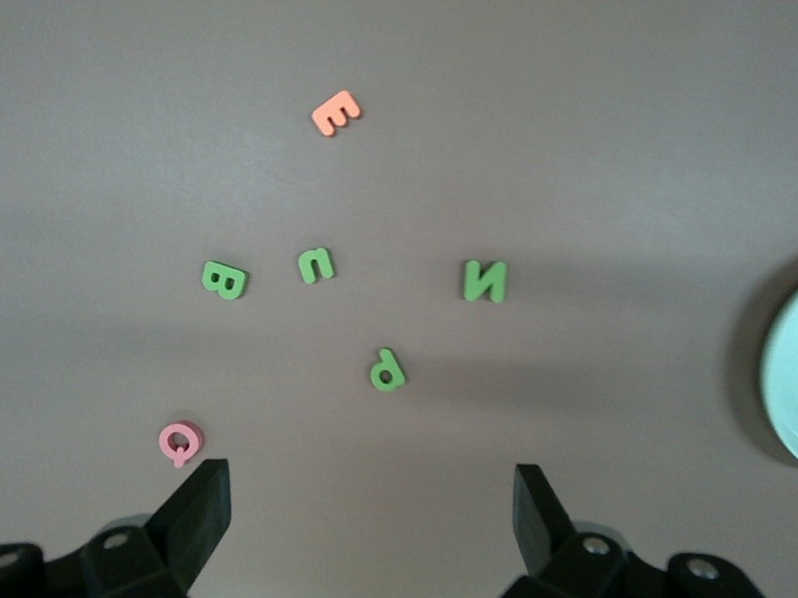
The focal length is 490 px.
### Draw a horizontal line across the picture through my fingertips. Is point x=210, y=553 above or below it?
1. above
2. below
2

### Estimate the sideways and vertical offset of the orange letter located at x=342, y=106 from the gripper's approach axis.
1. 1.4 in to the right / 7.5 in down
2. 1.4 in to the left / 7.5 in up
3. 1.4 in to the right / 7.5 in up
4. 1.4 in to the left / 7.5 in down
2

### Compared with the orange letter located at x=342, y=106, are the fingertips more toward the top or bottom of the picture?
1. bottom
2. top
1

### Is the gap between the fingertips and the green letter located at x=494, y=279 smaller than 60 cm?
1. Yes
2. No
1

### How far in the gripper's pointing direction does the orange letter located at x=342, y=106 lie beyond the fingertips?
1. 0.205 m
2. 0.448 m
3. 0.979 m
1

